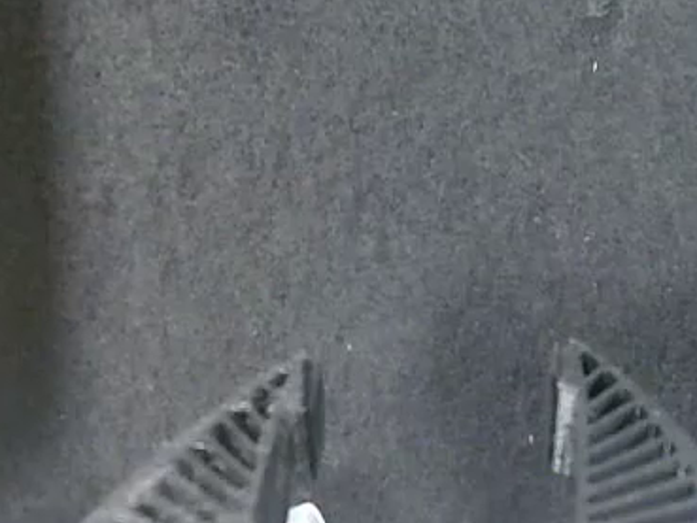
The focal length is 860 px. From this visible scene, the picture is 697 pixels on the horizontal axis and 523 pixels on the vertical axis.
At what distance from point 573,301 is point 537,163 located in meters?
0.031

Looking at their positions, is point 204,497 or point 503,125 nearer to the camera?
point 204,497

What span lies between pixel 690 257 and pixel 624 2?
59 mm

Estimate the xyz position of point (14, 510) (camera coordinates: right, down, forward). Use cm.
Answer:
(-6.4, 4.8, 16.9)

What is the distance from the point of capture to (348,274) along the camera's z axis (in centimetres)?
17.7

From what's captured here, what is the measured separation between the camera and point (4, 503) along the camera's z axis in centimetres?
17.0

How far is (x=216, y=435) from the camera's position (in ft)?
0.387

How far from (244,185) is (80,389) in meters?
0.053

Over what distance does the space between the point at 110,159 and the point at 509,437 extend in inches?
3.99

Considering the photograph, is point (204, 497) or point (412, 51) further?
point (412, 51)

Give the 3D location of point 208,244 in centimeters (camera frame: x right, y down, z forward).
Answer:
(-2.9, -0.4, 18.1)

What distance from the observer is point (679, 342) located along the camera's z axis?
17.0 centimetres

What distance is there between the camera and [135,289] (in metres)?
0.179

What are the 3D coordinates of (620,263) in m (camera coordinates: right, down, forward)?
(0.056, 0.000, 0.175)

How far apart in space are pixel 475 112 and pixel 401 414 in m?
0.067

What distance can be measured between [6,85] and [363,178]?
8.1 centimetres

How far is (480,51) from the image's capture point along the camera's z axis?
0.188 m

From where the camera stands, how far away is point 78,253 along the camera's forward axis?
0.182 m

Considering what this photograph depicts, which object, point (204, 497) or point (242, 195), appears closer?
point (204, 497)

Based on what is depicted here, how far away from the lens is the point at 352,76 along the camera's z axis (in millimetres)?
188

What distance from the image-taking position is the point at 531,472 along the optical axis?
0.545 feet
